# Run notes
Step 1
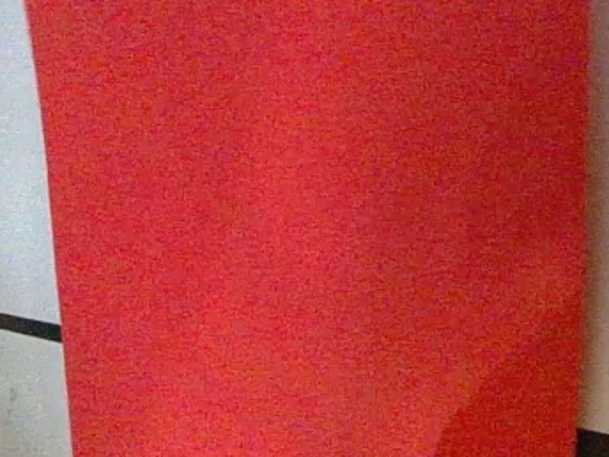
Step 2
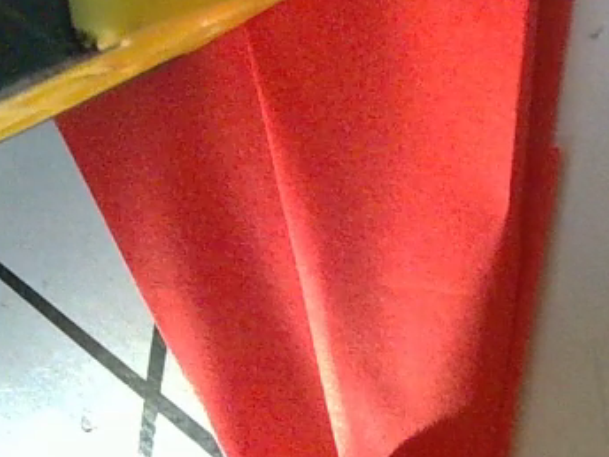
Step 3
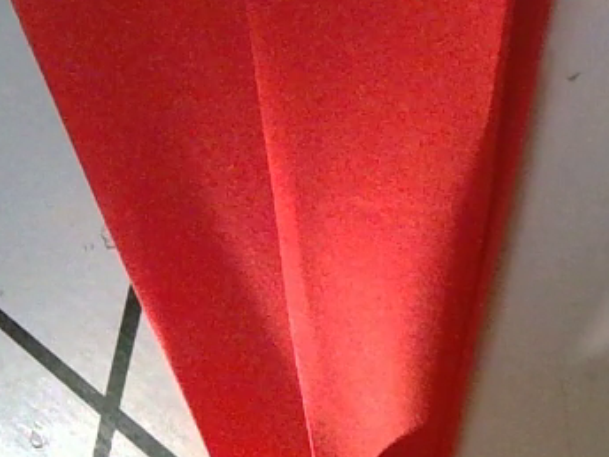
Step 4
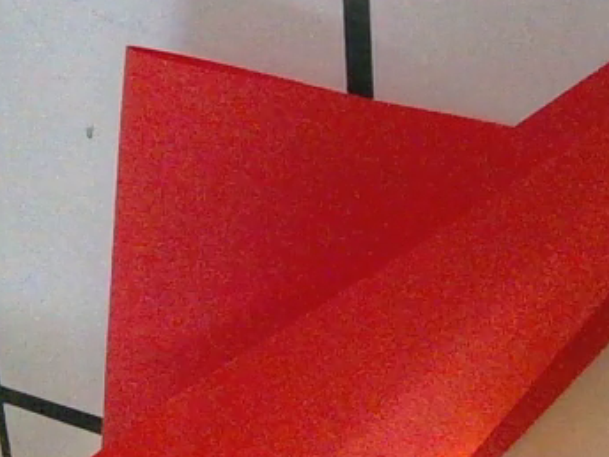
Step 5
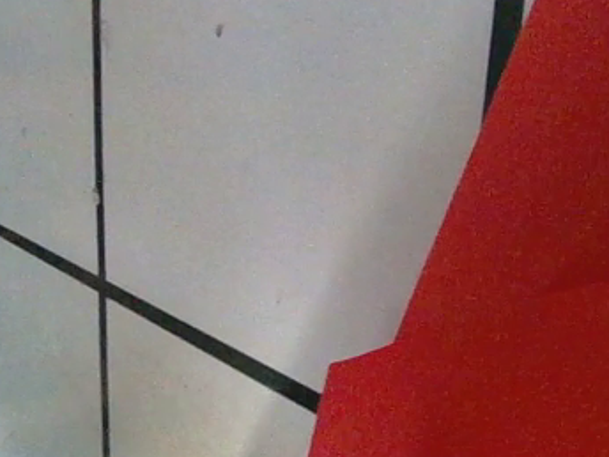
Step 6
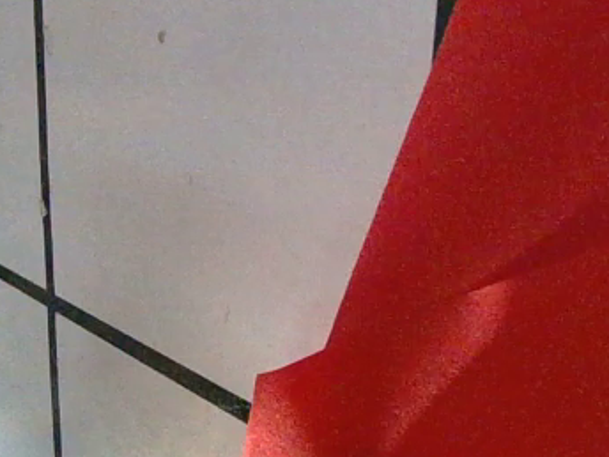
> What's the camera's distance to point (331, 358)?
roughly 8.7 cm
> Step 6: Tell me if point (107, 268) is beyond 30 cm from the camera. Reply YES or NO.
NO
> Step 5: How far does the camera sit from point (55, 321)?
roughly 18.6 cm
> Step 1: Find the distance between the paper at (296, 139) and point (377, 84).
roughly 1.4 cm
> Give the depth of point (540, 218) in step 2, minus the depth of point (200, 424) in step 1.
-4.3 cm
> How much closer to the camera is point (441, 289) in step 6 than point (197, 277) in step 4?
3.3 cm
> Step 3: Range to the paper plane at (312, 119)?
roughly 8.5 cm
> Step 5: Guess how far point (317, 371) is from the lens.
roughly 11.0 cm
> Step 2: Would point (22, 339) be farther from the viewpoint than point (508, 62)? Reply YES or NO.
YES
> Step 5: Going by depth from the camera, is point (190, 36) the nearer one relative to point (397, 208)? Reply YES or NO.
NO
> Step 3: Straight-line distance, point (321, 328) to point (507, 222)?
roughly 2.7 cm
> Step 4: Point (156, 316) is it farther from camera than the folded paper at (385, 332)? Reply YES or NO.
YES
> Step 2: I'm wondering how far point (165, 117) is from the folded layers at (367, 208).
roughly 3.7 cm
